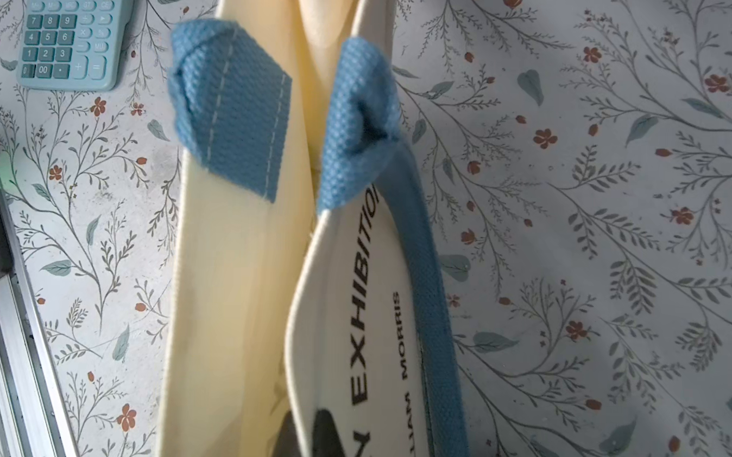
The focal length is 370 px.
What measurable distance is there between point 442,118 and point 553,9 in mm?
133

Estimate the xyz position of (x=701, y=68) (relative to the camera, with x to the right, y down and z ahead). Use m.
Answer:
(0.262, -0.119, 0.331)

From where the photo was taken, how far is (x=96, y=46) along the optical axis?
33.4 centimetres

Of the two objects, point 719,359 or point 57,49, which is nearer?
point 719,359

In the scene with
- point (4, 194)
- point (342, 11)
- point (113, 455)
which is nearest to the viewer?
point (342, 11)

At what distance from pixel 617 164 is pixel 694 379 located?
150 mm

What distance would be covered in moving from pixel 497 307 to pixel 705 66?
244 mm

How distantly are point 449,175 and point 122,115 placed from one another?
0.324 metres

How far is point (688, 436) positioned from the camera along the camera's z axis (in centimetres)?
28.4

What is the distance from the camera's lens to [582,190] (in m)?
0.316

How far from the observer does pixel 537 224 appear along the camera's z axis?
312 mm

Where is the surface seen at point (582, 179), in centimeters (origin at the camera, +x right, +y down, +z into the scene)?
(16.7, -3.6, 31.7)

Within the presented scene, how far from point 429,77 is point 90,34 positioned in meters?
0.344

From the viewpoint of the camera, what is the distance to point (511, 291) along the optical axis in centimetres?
30.3

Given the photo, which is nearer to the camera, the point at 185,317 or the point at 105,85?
the point at 185,317

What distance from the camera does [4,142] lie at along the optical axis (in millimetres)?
338

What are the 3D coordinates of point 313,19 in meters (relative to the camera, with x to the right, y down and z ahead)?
(-0.016, -0.056, 0.103)

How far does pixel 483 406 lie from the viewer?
0.288m

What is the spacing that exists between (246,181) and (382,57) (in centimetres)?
4.1

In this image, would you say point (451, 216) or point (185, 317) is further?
point (451, 216)

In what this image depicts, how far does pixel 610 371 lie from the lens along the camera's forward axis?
0.292 metres

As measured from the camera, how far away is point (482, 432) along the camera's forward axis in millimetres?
285

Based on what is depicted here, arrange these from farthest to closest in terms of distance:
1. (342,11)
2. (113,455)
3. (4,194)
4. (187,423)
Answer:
(4,194) > (113,455) > (342,11) > (187,423)
